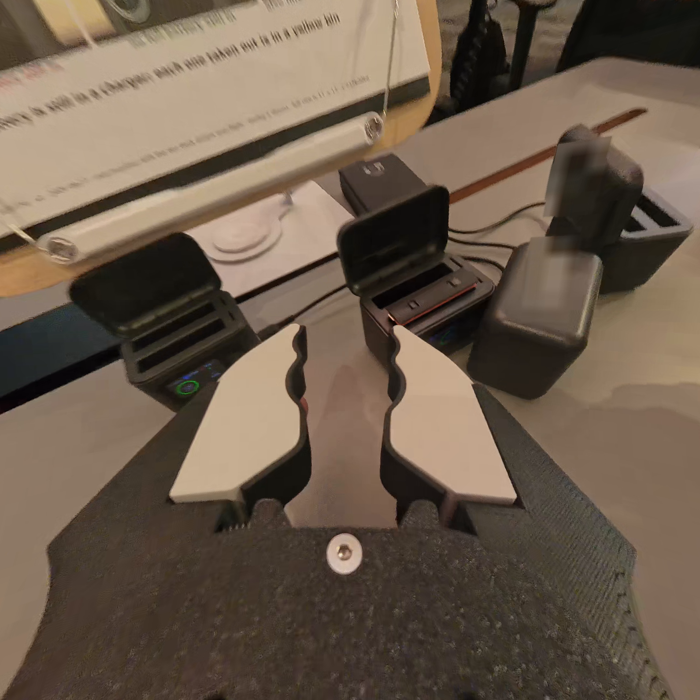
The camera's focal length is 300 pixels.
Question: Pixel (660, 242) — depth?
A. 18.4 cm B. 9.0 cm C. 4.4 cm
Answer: A

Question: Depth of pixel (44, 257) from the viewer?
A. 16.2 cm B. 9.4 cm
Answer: A

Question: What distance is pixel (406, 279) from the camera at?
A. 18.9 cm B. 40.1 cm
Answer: A

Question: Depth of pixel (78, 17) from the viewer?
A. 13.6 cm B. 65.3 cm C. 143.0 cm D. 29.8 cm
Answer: A

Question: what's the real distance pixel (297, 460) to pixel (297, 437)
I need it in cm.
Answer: 0.6 cm

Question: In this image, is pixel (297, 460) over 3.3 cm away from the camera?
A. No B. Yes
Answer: B

